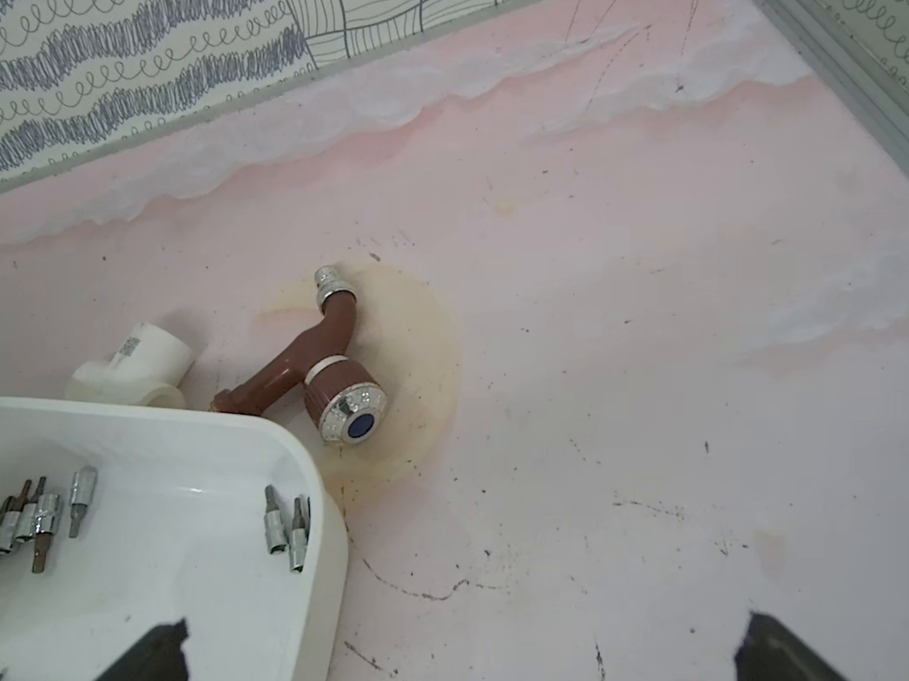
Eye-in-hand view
Sorting the white pipe fitting located at 135,366 and the brown tap located at 326,379 by pixel x in ascending order, which comes first, the white pipe fitting located at 135,366 or the brown tap located at 326,379?
1) the white pipe fitting
2) the brown tap
-> 1
Should a planner that only sees the left half of the picture be able to grasp the white pipe fitting located at 135,366?
1) no
2) yes
-> 2
